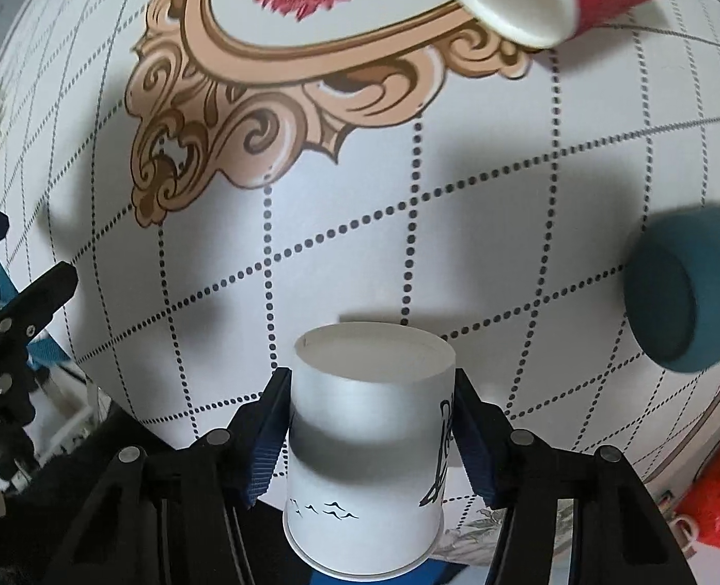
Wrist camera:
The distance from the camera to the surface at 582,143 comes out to 88 millimetres.
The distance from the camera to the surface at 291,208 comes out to 111 millimetres.
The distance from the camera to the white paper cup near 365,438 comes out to 79 millimetres.
